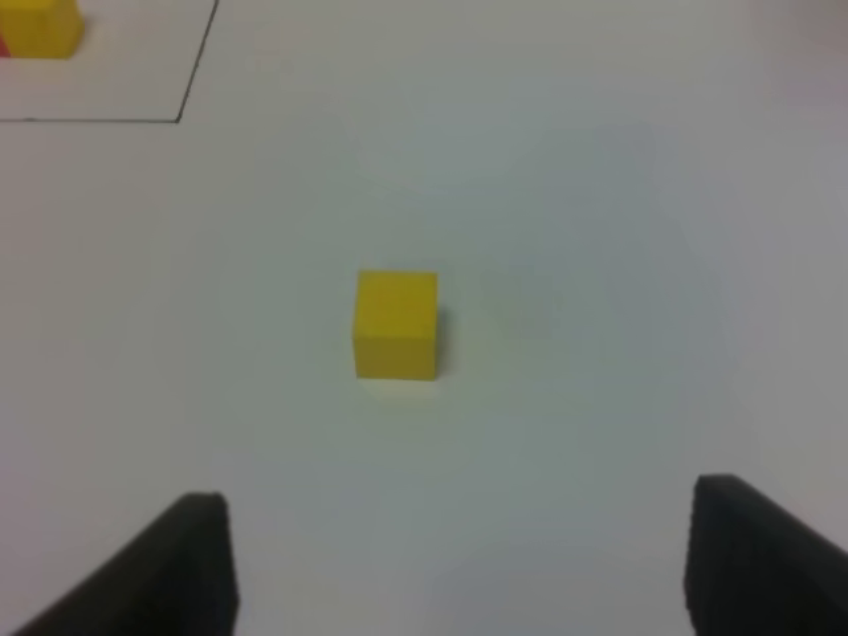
<question>Could you estimate how far the yellow cube at (395,301) is from the fingertips of the gripper? Round it. Tell me briefly.</question>
<answer>roughly 27 cm</answer>
